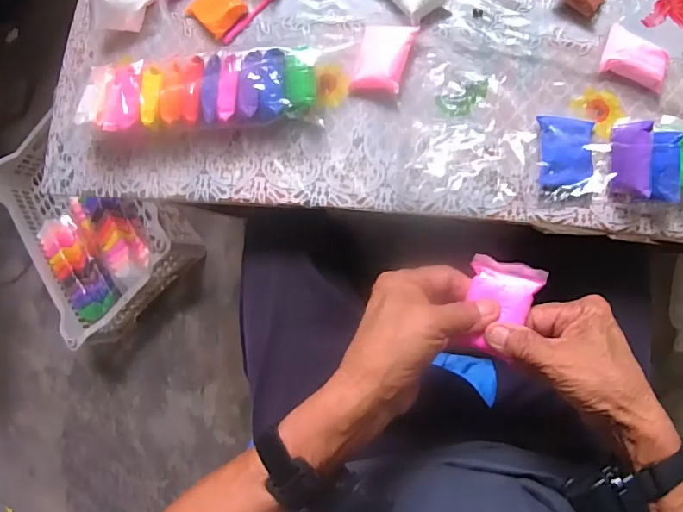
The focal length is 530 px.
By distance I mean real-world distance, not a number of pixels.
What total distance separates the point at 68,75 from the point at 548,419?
25.42 inches

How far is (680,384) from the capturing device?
93.1 centimetres

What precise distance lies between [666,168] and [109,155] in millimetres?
538

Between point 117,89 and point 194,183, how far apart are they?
125mm

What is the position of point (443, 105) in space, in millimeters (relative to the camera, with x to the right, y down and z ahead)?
(87, -133, 448)

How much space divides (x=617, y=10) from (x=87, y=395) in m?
1.34

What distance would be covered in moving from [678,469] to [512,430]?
7.63 inches

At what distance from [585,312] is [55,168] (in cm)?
55.8

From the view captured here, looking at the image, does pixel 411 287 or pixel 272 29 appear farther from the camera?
pixel 272 29

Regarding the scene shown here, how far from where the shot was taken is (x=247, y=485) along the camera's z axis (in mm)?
334

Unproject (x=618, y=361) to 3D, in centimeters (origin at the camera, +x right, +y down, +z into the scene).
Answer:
(18.3, 7.1, 31.5)

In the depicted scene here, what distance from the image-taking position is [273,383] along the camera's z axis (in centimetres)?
49.4

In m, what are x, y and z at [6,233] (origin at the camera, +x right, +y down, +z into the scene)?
(-0.941, -0.069, 1.271)

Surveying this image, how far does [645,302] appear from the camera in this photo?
0.94 meters

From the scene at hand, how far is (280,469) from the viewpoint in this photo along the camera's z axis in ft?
1.08

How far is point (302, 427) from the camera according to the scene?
1.099ft

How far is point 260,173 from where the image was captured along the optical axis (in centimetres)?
48.7

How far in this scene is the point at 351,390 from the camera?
0.34 m

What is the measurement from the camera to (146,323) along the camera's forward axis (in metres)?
1.18
